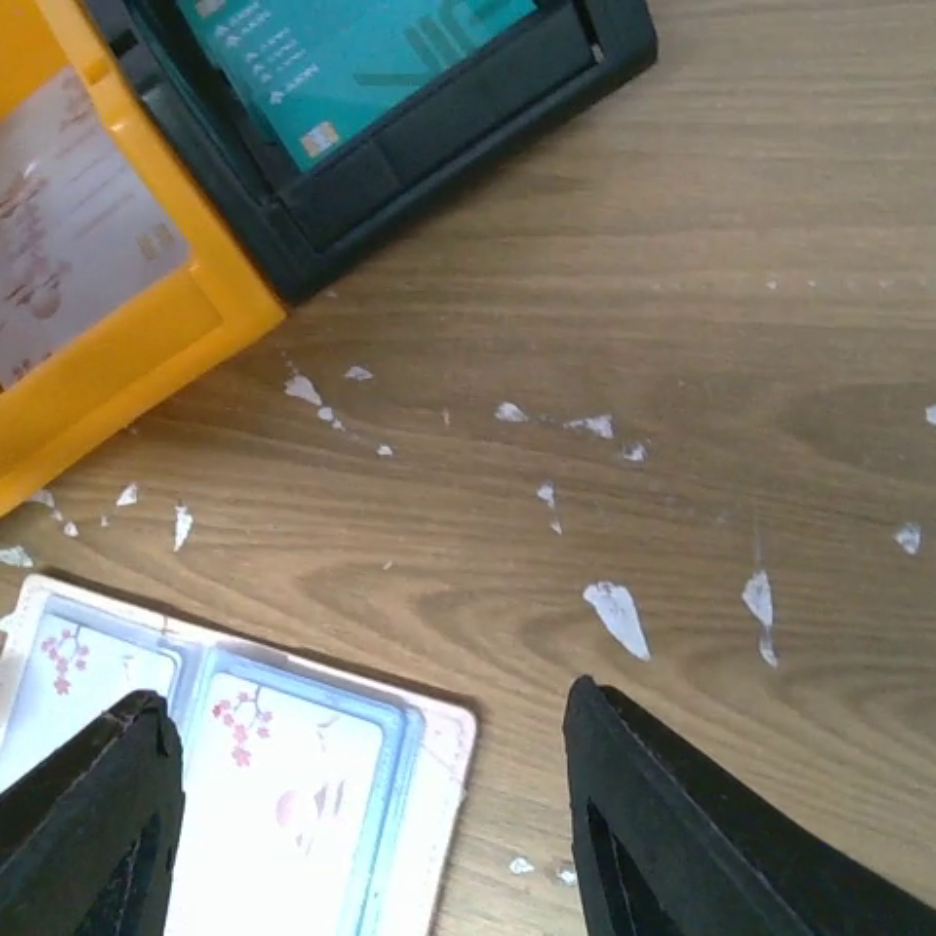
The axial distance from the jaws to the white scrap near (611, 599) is 9 centimeters.
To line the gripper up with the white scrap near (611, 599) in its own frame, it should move 6 centimeters right and 5 centimeters down.
